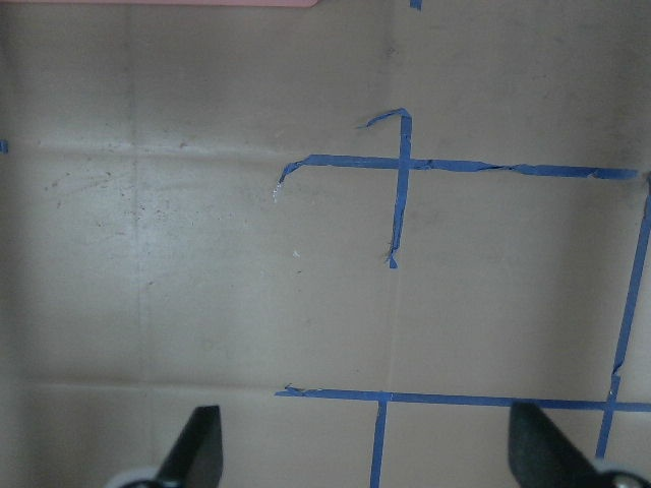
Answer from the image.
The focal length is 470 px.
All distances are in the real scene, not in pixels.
Distance of point (141, 136) relative to point (403, 311)? Round it. 30 centimetres
How far away from the viewer does point (613, 315) sit? Round it. 47 centimetres
For this image, determine the depth of point (13, 92). Round it. 43 centimetres
